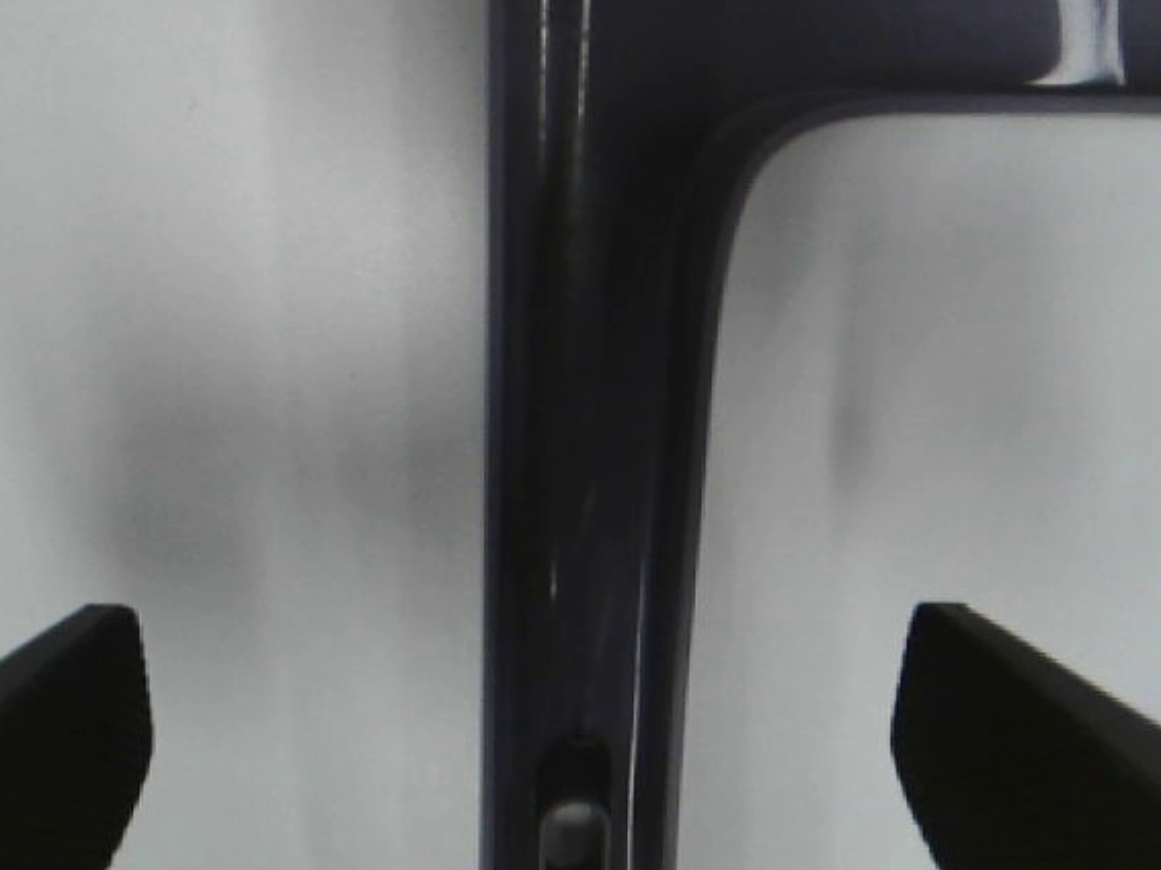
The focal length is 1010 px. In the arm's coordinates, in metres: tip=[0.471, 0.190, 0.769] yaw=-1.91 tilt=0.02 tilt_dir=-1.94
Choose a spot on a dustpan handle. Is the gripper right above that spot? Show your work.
Dustpan handle: at (579, 479)
Going straight down, the gripper lands at: (515, 517)
Error right in the image ≈ 0.009 m
Error up in the image ≈ 0.006 m
Image right, in the arm's axes = (cos(yaw), sin(yaw)) = (cos(-1.91), sin(-1.91)) = (-0.333, -0.943)
Image up, in the arm's axes = (-sin(yaw), cos(yaw)) = (0.943, -0.333)
Move = error right × image right + error up × image up = 0.009 × (-0.333, -0.943) + 0.006 × (0.943, -0.333) = (0.003, -0.010) m
New position = tip + move = (0.471, 0.190) + (0.003, -0.010) = (0.474, 0.180) m
Distance to move = √(0.003² + (-0.010)²) = 0.010 m
Lined up (within 0.02 m)? 0.010 < 0.02, so yes
